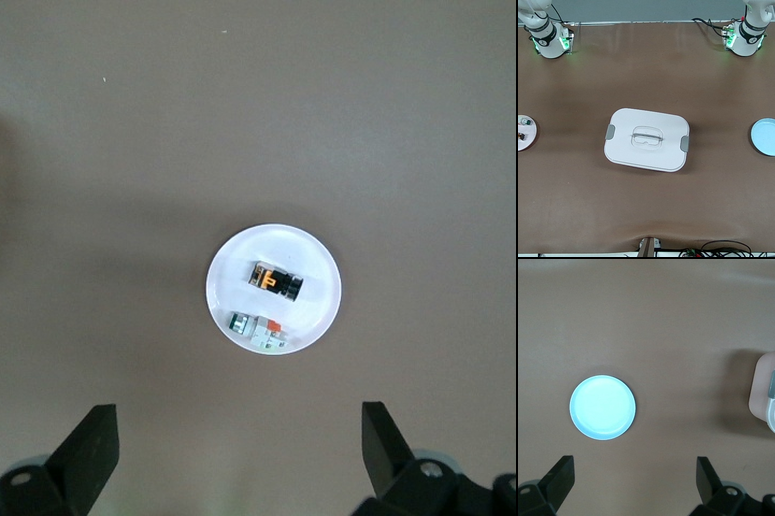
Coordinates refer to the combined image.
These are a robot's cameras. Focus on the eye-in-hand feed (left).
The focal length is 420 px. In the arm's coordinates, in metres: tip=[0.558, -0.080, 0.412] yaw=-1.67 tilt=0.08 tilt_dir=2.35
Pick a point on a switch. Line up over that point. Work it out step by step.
Switch: at (275, 282)
Going straight down, the gripper lands at: (272, 248)
Gap right in the image ≈ 0.006 m
Gap up in the image ≈ -0.040 m
Image right, in the arm's axes = (cos(yaw), sin(yaw)) = (cos(-1.67), sin(-1.67)) = (-0.099, -0.995)
Image up, in the arm's axes = (-sin(yaw), cos(yaw)) = (0.995, -0.099)
Move = gap right × image right + gap up × image up = 0.006 × (-0.099, -0.995) + (-0.040) × (0.995, -0.099) = (-0.040, -0.002) m
Goal = tip + move = (0.558, -0.080) + (-0.040, -0.002) = (0.518, -0.082) m
Length of the move = √((-0.040)² + (-0.002)²) = 0.040 m
Lined up before moving (within 0.02 m)? 0.040 ≥ 0.02, so no
